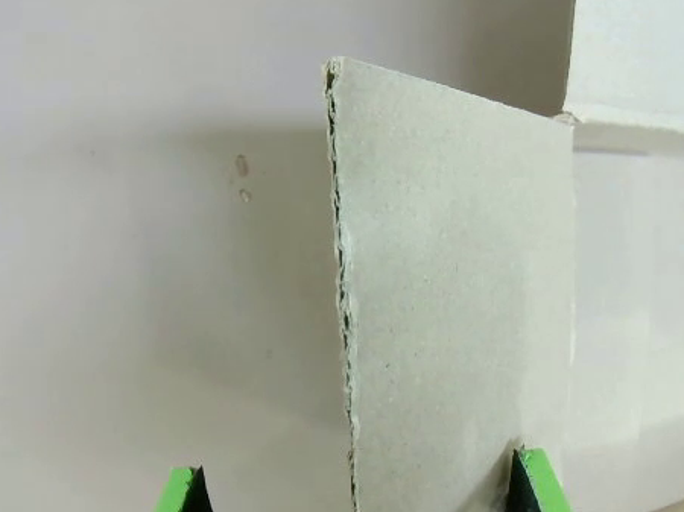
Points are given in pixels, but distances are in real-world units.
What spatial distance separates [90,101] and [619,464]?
37.3 centimetres

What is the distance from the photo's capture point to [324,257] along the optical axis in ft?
0.874

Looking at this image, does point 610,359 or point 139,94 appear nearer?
point 139,94

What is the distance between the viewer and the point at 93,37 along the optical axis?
0.773 feet

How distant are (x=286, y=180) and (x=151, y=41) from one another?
9.5 cm

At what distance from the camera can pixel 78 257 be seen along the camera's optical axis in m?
0.246

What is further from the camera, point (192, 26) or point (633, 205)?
point (633, 205)

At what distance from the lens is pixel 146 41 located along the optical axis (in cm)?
24.1

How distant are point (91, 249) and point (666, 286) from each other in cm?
32.6

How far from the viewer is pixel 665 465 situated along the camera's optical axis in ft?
1.049

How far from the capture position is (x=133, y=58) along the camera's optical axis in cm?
24.1

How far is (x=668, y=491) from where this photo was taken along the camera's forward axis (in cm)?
32.4

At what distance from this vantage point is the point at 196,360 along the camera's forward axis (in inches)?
10.26

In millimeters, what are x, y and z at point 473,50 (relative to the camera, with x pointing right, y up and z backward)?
(68, 107, -269)

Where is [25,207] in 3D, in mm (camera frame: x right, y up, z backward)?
(-153, 27, -238)

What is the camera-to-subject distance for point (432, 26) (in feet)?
0.866

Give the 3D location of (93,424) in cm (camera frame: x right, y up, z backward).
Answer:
(-12.8, -8.5, -25.4)

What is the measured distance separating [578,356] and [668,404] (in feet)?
0.301

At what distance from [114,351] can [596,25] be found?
25.1cm

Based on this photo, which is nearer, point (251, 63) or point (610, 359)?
point (251, 63)

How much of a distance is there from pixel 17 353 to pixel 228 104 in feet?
0.537
